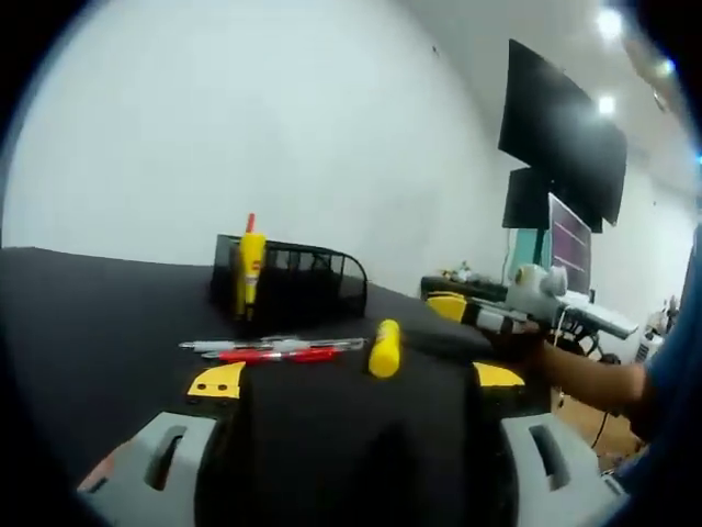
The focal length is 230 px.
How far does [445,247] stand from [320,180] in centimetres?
100.7

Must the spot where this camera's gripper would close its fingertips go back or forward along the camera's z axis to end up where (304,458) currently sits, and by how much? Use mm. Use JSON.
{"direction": "back", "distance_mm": 28}

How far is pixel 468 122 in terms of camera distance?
54.84 inches

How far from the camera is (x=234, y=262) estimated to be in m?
0.253

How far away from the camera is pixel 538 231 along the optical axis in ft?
2.507

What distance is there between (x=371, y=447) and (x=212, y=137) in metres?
0.634

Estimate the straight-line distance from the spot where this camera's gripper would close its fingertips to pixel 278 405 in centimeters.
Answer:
7.6

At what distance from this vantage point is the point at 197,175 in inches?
16.90

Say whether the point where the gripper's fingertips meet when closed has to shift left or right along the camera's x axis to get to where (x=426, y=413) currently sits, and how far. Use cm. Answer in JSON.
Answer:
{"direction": "right", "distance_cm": 6.2}

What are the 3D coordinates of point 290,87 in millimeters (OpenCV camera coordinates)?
(-192, -521, 523)

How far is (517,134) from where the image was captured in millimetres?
380

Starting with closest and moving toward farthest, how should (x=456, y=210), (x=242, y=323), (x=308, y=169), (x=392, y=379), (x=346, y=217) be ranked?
(x=392, y=379) → (x=242, y=323) → (x=308, y=169) → (x=346, y=217) → (x=456, y=210)

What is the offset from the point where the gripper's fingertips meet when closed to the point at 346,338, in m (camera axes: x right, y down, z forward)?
(-0.009, 0.046, 0.163)

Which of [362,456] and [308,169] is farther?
[308,169]

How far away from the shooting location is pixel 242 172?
1.687ft

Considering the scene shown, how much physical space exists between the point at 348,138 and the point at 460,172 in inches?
39.02

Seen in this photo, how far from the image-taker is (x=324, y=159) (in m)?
0.683

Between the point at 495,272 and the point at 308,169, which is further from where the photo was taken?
the point at 495,272

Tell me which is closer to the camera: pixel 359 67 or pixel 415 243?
pixel 359 67

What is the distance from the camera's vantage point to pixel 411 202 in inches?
41.57

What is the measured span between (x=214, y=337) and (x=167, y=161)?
444 millimetres

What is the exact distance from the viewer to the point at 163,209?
386 mm

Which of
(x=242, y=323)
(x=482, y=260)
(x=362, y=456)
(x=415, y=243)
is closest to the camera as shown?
(x=362, y=456)

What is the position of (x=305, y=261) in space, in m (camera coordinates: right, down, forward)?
(-0.077, -0.002, 0.356)

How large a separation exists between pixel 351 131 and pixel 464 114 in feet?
3.980

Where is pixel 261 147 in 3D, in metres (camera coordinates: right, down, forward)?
(-0.249, -0.309, 0.530)

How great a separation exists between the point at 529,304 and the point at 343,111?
778 millimetres
